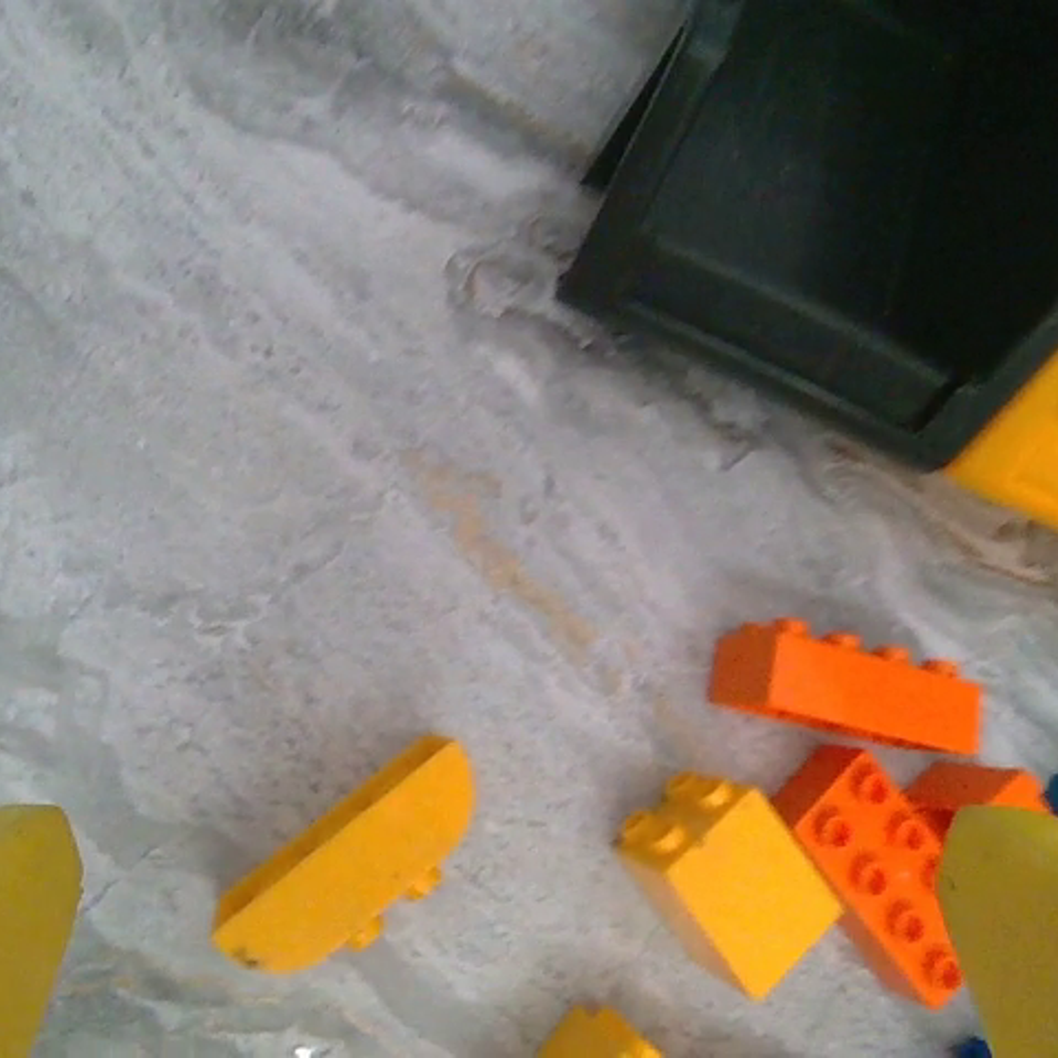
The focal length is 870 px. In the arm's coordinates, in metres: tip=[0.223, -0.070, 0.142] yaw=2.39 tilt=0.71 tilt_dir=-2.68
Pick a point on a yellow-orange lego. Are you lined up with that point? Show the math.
Yellow-orange lego: at (600, 1023)
Where the gripper would land if lowered vertically: (369, 781)
Offset right in the image ≈ 0.058 m
Offset up in the image ≈ -0.058 m
Image right, in the arm's axes = (cos(yaw), sin(yaw)) = (cos(2.39), sin(2.39)) = (-0.731, 0.683)
Image up, in the arm's axes = (-sin(yaw), cos(yaw)) = (-0.683, -0.731)
Move = offset right × image right + offset up × image up = 0.058 × (-0.731, 0.683) + (-0.058) × (-0.683, -0.731) = (-0.003, 0.082) m
New position = tip + move = (0.223, -0.070) + (-0.003, 0.082) = (0.220, 0.012) m
Length of the move = √((-0.003)² + 0.082²) = 0.082 m
Lined up (within 0.02 m)? 0.082 ≥ 0.02, so no
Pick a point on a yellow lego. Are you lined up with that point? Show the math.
Yellow lego: at (316, 898)
Where the gripper would land if lowered vertically: (369, 781)
Offset right in the image ≈ -0.012 m
Offset up in the image ≈ -0.022 m
Image right, in the arm's axes = (cos(yaw), sin(yaw)) = (cos(2.39), sin(2.39)) = (-0.731, 0.683)
Image up, in the arm's axes = (-sin(yaw), cos(yaw)) = (-0.683, -0.731)
Move = offset right × image right + offset up × image up = -0.012 × (-0.731, 0.683) + (-0.022) × (-0.683, -0.731) = (0.024, 0.008) m
New position = tip + move = (0.223, -0.070) + (0.024, 0.008) = (0.247, -0.062) m
Length of the move = √(0.024² + 0.008²) = 0.025 m
Lined up (within 0.02 m)? 0.025 ≥ 0.02, so no
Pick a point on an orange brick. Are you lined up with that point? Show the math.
Orange brick: at (829, 684)
Where the gripper would land if lowered vertically: (369, 781)
Offset right in the image ≈ 0.114 m
Offset up in the image ≈ 0.023 m
Image right, in the arm's axes = (cos(yaw), sin(yaw)) = (cos(2.39), sin(2.39)) = (-0.731, 0.683)
Image up, in the arm's axes = (-sin(yaw), cos(yaw)) = (-0.683, -0.731)
Move = offset right × image right + offset up × image up = 0.114 × (-0.731, 0.683) + 0.023 × (-0.683, -0.731) = (-0.099, 0.061) m
New position = tip + move = (0.223, -0.070) + (-0.099, 0.061) = (0.124, -0.009) m
Length of the move = √((-0.099)² + 0.061²) = 0.116 m
Lined up (within 0.02 m)? 0.116 ≥ 0.02, so no
